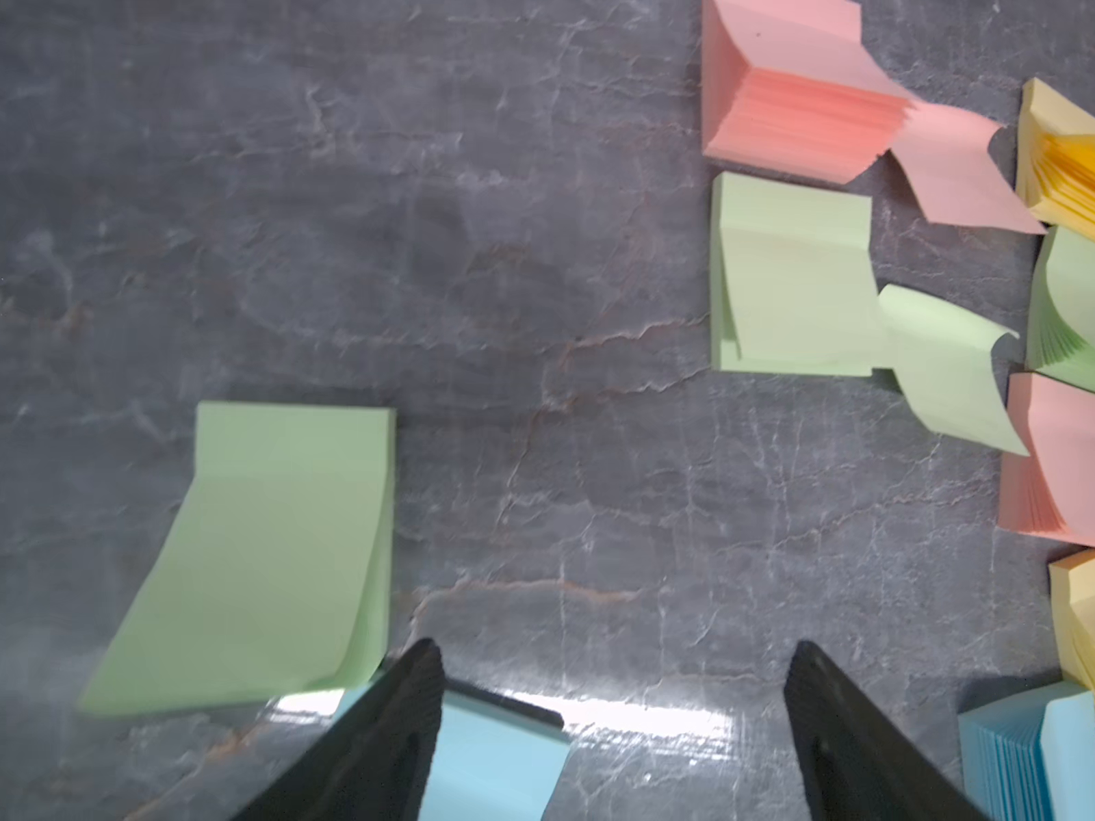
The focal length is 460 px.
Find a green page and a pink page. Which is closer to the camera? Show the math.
Green page: at (257, 617), depth ≈ 11.1 cm
Pink page: at (942, 144), depth ≈ 23.1 cm
Depths: 11.1 < 23.1
Answer: green page
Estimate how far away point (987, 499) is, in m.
0.230
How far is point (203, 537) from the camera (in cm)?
12.0
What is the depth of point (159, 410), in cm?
13.6
